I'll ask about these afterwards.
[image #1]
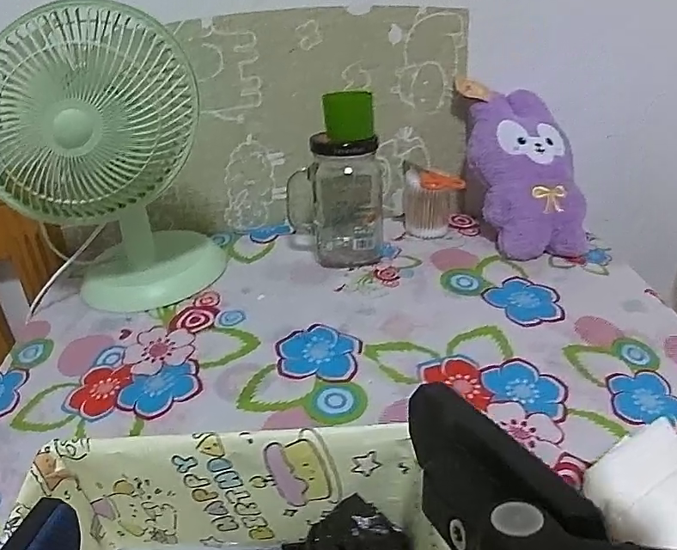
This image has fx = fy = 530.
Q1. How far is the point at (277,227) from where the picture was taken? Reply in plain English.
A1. From the lens, the point at (277,227) is about 0.695 m away.

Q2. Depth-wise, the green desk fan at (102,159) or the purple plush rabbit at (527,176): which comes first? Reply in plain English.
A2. In the depth comparison of the green desk fan at (102,159) and the purple plush rabbit at (527,176), the closer one is the green desk fan.

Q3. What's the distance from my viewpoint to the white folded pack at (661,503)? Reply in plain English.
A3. In camera coordinates, the white folded pack at (661,503) has a depth of 0.233 m.

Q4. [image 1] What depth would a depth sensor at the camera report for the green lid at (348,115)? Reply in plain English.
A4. The camera sees the green lid at (348,115) at a depth of 0.518 m.

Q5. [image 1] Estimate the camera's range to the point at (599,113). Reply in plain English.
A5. The photo places the point at (599,113) at a depth of 0.677 m.

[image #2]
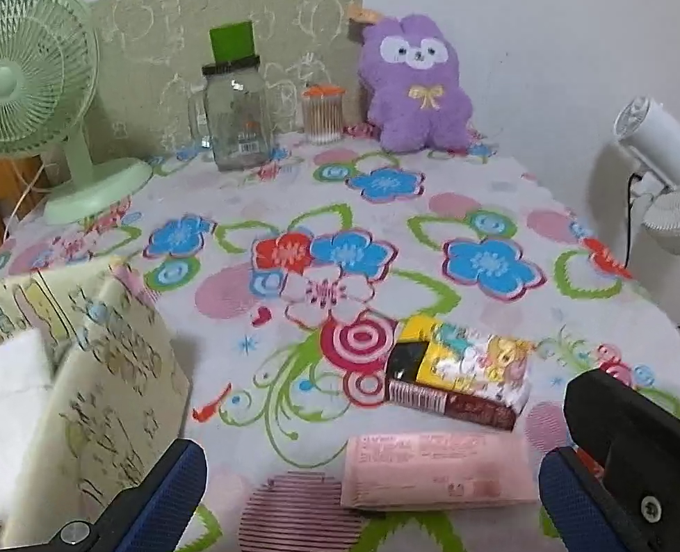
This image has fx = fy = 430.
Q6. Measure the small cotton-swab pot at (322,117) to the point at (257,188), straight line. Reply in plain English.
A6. The straight-line distance between the small cotton-swab pot at (322,117) and the point at (257,188) is 0.163 m.

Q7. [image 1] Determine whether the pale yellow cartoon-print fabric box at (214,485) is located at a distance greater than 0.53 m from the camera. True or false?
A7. false

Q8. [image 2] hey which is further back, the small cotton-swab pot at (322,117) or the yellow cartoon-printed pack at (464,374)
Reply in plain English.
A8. For the small cotton-swab pot at (322,117) versus the yellow cartoon-printed pack at (464,374), the deeper object is the small cotton-swab pot.

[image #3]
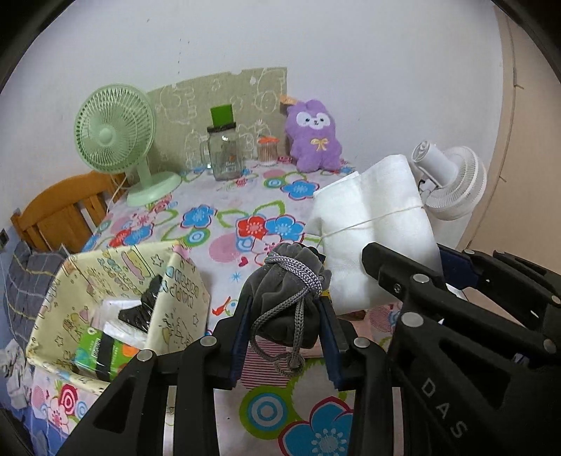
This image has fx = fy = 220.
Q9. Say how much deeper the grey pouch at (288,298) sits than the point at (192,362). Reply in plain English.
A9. The grey pouch at (288,298) sits deeper in the scene than the point at (192,362), by 0.044 m.

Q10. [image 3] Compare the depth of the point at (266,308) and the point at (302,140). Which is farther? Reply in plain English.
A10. Of the point at (266,308) and the point at (302,140), the one sitting further away is the point at (302,140).

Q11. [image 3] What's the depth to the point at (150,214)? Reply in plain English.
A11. The point at (150,214) lies at roughly 0.423 m from the camera.

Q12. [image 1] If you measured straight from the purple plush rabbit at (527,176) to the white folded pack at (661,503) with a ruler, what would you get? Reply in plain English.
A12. The straight-line distance between the purple plush rabbit at (527,176) and the white folded pack at (661,503) is 0.421 m.

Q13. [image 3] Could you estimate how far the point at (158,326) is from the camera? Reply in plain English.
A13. The point at (158,326) is at a depth of 0.127 m.

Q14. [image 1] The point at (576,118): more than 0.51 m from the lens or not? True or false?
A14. true

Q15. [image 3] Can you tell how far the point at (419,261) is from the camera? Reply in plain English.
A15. From where the picture was taken, the point at (419,261) is about 0.100 m away.

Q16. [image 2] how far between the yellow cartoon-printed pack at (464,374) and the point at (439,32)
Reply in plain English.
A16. Between the yellow cartoon-printed pack at (464,374) and the point at (439,32), the distance is 0.522 m.

